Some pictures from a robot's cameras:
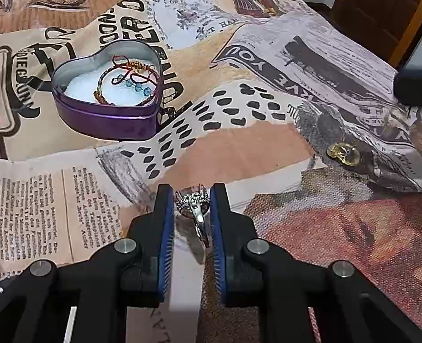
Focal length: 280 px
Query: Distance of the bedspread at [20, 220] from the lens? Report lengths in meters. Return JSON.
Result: {"value_m": 0.153}
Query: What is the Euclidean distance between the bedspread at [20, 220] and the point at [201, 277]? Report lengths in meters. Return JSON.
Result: {"value_m": 0.124}
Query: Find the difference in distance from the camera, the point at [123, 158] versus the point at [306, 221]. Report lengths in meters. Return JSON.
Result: {"value_m": 0.059}
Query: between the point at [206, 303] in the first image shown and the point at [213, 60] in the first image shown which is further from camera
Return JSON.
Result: {"value": "point at [213, 60] in the first image shown"}
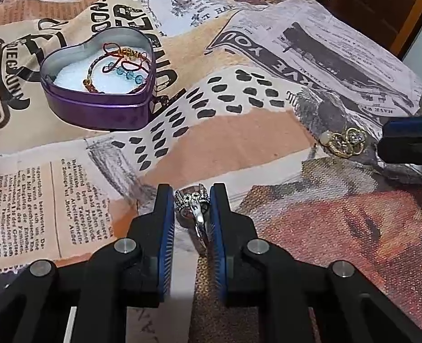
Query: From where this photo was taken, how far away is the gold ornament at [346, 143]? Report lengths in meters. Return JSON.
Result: {"value_m": 0.173}
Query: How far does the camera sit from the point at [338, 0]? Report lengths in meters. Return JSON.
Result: {"value_m": 1.700}
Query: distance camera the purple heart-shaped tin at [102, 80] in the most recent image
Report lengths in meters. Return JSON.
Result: {"value_m": 0.200}
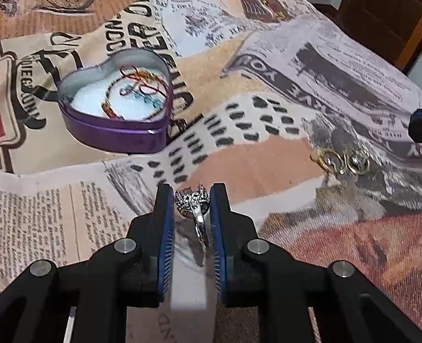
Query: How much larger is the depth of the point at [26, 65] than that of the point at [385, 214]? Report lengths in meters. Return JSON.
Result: {"value_m": 0.075}
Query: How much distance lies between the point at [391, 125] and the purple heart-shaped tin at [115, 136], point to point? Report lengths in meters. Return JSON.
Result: {"value_m": 0.246}
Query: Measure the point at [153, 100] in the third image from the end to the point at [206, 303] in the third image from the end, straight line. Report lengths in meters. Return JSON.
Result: {"value_m": 0.147}
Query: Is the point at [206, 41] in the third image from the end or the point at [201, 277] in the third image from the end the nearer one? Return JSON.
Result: {"value": "point at [201, 277] in the third image from the end"}
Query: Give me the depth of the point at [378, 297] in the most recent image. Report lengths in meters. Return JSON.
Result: {"value_m": 0.060}
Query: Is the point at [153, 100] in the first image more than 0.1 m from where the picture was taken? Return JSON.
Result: {"value": true}
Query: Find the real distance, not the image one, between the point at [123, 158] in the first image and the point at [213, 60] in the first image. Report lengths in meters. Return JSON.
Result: {"value_m": 0.131}
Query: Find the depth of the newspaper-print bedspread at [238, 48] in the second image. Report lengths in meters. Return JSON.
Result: {"value_m": 0.218}
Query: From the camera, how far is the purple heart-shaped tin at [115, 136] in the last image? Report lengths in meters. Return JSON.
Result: {"value_m": 0.199}
